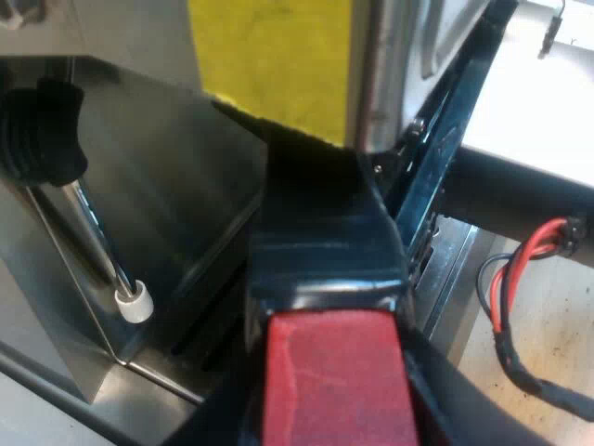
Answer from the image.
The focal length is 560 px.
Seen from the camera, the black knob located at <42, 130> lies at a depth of fifteen centimetres.
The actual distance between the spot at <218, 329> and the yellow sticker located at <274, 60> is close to nineteen centimetres.
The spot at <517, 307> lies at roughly thirty-four centimetres from the camera.
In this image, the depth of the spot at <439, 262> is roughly twenty-nine centimetres.
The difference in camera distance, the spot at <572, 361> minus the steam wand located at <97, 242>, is twelve centimetres.
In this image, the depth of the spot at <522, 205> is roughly seventeen centimetres.
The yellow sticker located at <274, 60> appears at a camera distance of eight centimetres.
